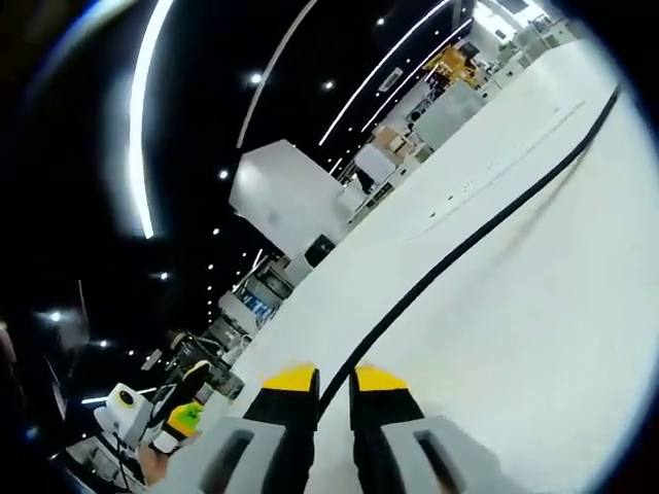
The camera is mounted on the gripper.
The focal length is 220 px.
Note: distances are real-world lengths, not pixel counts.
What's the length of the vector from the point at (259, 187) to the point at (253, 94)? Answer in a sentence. The direct distance between the point at (259, 187) and the point at (253, 94) works out to 53.3 in.
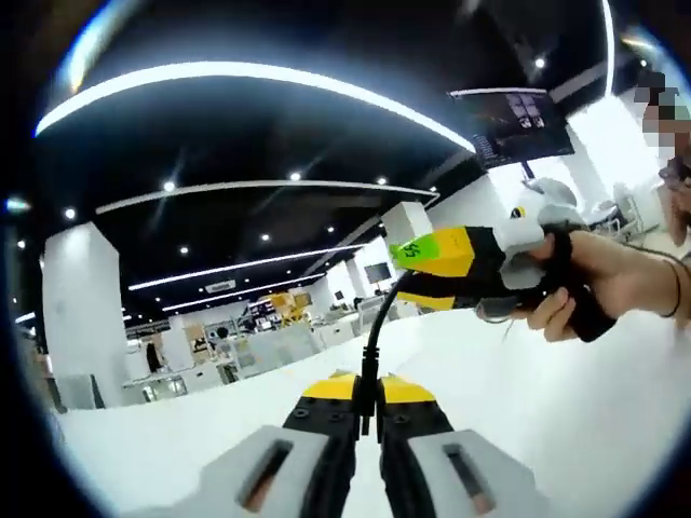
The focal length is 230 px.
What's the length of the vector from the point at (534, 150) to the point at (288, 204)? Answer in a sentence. The direct distance between the point at (534, 150) and the point at (288, 204) works out to 139.8 in.
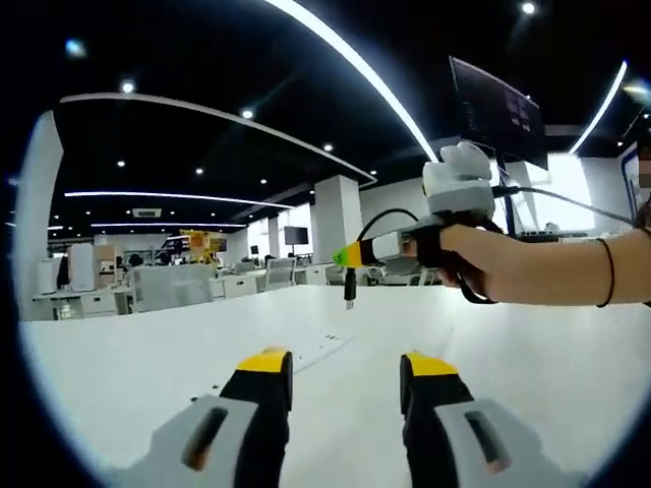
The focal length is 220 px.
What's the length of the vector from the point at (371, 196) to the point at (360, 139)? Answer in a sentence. The direct distance between the point at (371, 196) and the point at (360, 139) works out to 93.7 in.
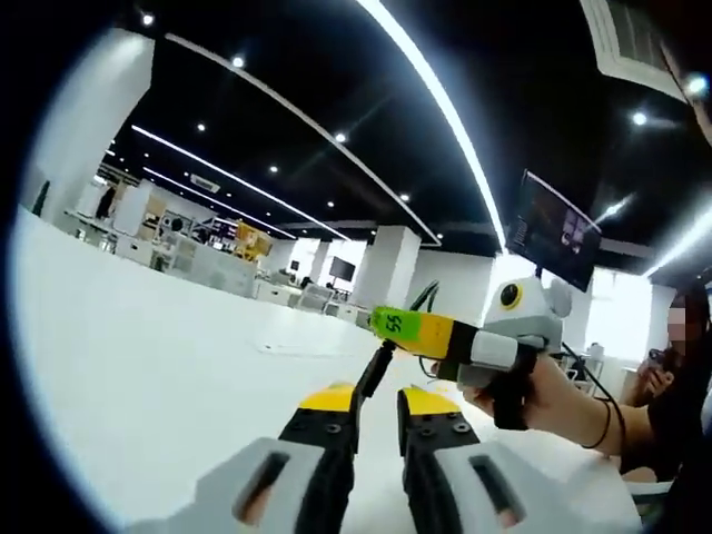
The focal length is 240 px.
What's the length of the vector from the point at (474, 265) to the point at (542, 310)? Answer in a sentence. The direct distance between the point at (474, 265) and the point at (542, 310) works out to 215.1 in.
